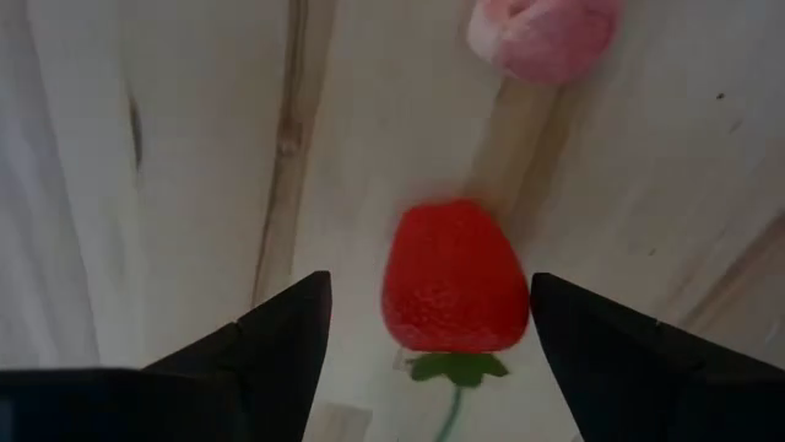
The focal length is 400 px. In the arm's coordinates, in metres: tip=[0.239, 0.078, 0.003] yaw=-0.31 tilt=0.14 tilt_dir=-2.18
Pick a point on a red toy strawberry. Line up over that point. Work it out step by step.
Red toy strawberry: at (454, 276)
Where the gripper would land: (432, 294)
Error right in the image: about 0.005 m
Error up in the image: about 0.010 m
Image right, in the arm's axes = (cos(yaw), sin(yaw)) = (cos(-0.31), sin(-0.31)) = (0.952, -0.305)
Image up, in the arm's axes = (-sin(yaw), cos(yaw)) = (0.305, 0.952)
Move = error right * image right + error up * image up = 0.005 * (0.952, -0.305) + 0.010 * (0.305, 0.952) = (0.008, 0.008) m
New position = tip + move = (0.239, 0.078) + (0.008, 0.008) = (0.247, 0.086) m
Distance to move = sqrt(0.008^2 + 0.008^2) = 0.011 m
Already lined up (within 0.02 m)? 0.011 < 0.02, so yes
